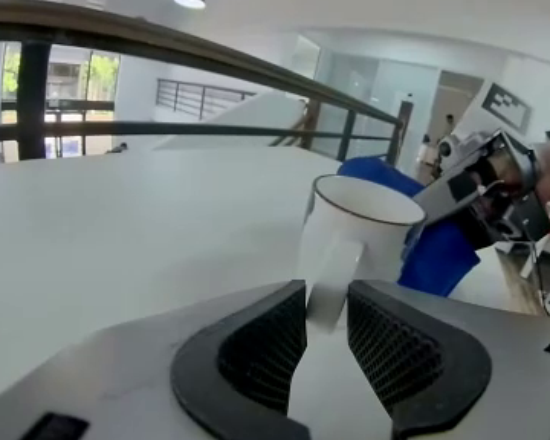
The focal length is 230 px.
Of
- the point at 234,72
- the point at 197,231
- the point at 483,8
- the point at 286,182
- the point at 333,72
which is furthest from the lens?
the point at 333,72

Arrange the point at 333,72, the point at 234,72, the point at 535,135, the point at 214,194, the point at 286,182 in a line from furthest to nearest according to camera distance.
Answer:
1. the point at 333,72
2. the point at 234,72
3. the point at 286,182
4. the point at 214,194
5. the point at 535,135

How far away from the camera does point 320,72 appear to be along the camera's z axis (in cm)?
419.2

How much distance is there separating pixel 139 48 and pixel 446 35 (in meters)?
3.260

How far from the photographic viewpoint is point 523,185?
0.128 meters

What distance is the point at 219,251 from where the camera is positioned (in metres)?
0.235

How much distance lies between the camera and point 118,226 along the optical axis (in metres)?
0.230

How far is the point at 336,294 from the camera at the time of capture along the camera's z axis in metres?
0.105

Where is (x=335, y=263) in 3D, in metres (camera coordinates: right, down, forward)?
(0.028, 0.021, 0.107)

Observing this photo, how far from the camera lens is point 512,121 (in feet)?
0.410

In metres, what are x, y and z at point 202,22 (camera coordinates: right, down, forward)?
(-1.847, -4.241, 3.981)

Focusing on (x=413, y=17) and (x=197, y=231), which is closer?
(x=197, y=231)

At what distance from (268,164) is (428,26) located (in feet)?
10.406

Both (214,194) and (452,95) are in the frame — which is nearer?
(214,194)

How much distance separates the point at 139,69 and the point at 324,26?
463.3cm

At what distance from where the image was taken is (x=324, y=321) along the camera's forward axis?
0.353 feet

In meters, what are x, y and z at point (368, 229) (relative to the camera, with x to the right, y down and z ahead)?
(0.047, 0.006, 0.111)

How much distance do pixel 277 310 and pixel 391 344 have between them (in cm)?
4.4

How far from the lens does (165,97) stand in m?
5.188

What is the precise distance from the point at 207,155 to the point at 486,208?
49.0cm

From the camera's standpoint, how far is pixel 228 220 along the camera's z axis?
0.937 ft

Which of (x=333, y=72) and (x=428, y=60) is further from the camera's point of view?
(x=333, y=72)

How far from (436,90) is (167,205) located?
199.21 inches
